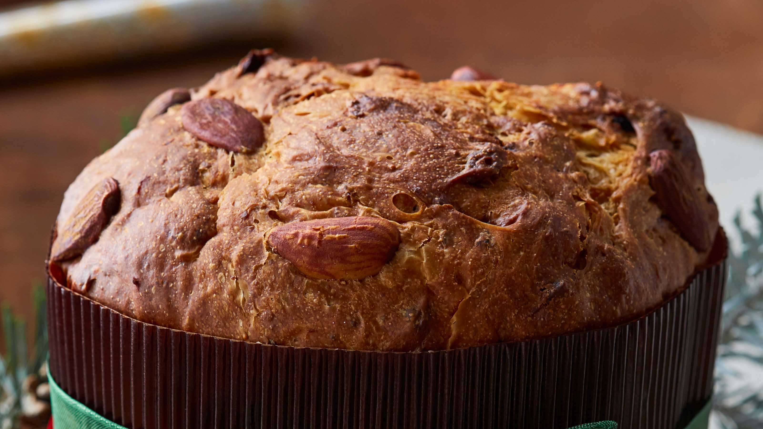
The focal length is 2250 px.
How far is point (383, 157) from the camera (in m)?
0.55
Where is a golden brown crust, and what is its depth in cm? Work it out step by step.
Pixel: (414, 169)
Endpoints: (57, 218), (711, 202)
Size in pixels = sqrt((711 - 57)^2 + (218 - 202)^2) = 654 px
Real size: about 15.8 cm
Depth = focal length * real size / size in pixels = 2250 * 15.8 / 654 = 54.4 cm
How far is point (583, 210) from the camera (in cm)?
54.6
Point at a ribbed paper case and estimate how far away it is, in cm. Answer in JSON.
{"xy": [372, 423], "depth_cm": 53.0}
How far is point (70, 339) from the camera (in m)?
0.56
